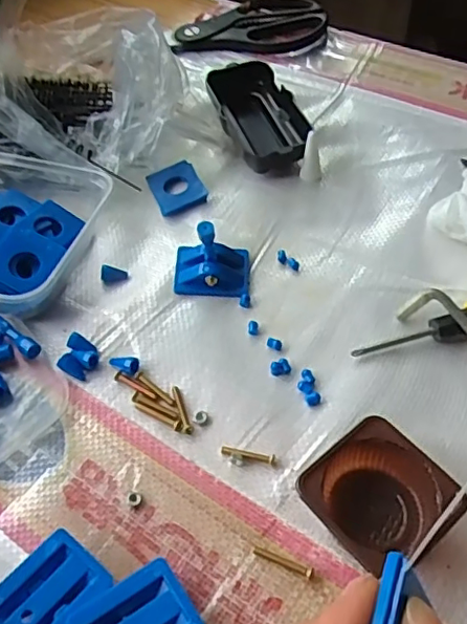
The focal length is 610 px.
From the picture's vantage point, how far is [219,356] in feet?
1.092

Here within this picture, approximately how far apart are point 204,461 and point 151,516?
3.5cm

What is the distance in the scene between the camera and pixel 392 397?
31.6 cm

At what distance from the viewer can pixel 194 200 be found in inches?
15.67

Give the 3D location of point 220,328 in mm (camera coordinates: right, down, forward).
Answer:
(-8, 9, 345)

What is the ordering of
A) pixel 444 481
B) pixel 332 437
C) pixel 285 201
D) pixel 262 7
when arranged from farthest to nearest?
pixel 262 7 → pixel 285 201 → pixel 332 437 → pixel 444 481

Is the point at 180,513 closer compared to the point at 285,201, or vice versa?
the point at 180,513

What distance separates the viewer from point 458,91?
0.472 metres

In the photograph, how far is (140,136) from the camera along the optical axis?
1.297 feet

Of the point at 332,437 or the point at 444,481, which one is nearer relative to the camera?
the point at 444,481

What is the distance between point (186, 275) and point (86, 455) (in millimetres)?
117

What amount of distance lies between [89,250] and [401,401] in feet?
0.685

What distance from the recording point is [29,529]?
0.282 metres

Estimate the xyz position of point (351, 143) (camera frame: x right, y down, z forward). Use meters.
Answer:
(0.086, -0.124, 0.440)

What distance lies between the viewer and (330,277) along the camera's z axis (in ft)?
1.200

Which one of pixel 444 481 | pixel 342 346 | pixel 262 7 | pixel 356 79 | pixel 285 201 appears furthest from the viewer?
pixel 262 7

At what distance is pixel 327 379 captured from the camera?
324 millimetres

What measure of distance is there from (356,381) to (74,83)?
34.3 cm

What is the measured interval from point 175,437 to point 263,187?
0.619 feet

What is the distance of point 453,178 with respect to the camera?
406mm

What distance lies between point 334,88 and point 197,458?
0.326 m

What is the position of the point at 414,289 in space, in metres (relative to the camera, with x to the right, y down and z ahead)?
(0.105, -0.013, 0.357)
